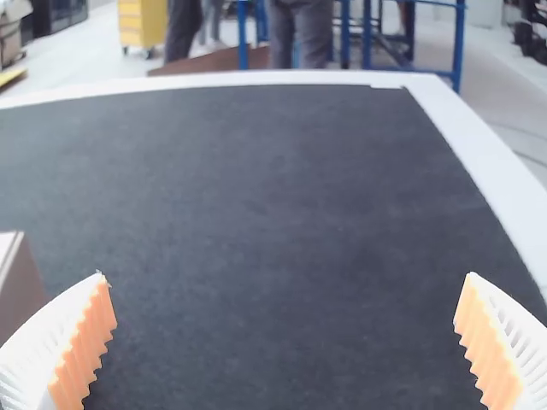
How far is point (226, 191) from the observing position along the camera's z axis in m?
0.553

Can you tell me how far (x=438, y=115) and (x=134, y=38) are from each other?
4.627 meters

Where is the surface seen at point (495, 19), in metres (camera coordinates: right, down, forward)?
(3.843, -3.509, 6.852)

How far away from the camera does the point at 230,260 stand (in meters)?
0.437

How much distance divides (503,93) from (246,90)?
370.4 cm

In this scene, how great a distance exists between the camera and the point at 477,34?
6.485 m

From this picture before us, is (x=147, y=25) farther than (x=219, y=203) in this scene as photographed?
Yes

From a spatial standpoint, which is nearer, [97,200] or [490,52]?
[97,200]

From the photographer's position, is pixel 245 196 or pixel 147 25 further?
pixel 147 25

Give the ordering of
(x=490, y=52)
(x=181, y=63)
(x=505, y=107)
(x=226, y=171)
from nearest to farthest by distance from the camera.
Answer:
(x=226, y=171) < (x=181, y=63) < (x=505, y=107) < (x=490, y=52)

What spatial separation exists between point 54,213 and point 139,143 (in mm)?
221

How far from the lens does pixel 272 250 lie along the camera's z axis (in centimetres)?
45.0

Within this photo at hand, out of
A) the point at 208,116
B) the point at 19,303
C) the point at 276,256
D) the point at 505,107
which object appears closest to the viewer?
the point at 19,303

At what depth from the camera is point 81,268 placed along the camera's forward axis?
425mm

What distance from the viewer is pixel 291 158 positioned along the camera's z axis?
0.631 m

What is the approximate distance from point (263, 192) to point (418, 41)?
547.5 cm

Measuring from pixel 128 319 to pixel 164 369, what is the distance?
0.220ft

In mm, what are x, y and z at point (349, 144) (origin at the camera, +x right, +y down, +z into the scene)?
(101, -102, 668)

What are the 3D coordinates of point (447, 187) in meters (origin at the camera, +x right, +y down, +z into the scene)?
(0.209, -0.035, 0.555)

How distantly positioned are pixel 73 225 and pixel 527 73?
216.51 inches

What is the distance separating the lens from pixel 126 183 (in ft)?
1.908

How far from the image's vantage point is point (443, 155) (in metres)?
0.640

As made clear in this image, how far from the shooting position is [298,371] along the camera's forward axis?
32.2cm
